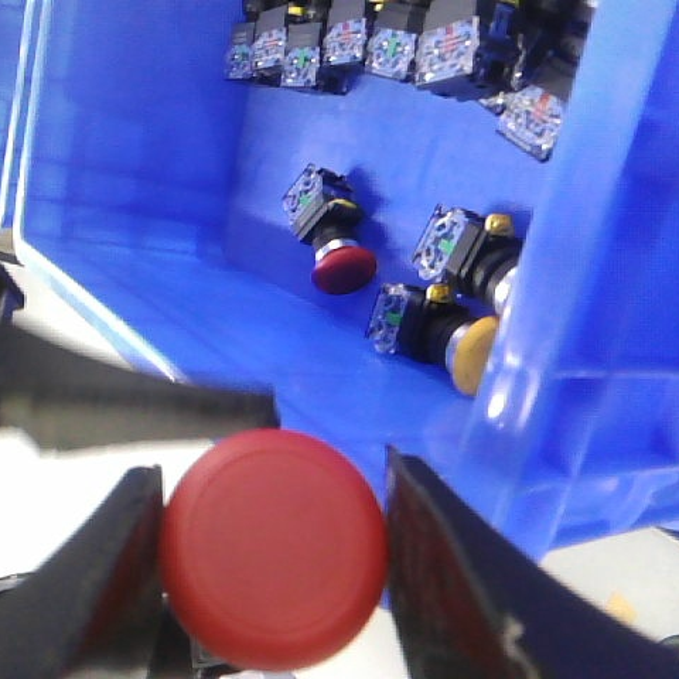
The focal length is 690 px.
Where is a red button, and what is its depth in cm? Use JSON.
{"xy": [273, 550], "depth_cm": 9.9}
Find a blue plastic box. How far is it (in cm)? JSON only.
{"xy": [160, 163], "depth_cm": 49.4}
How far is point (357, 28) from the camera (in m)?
0.379
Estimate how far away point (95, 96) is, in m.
0.463
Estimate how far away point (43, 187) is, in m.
0.461
